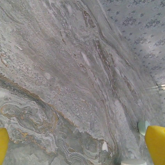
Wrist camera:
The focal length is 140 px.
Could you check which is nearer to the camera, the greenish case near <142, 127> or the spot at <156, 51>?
the greenish case near <142, 127>
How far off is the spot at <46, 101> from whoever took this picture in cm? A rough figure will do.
approximately 19 cm
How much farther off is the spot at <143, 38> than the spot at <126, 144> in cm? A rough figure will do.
approximately 25 cm
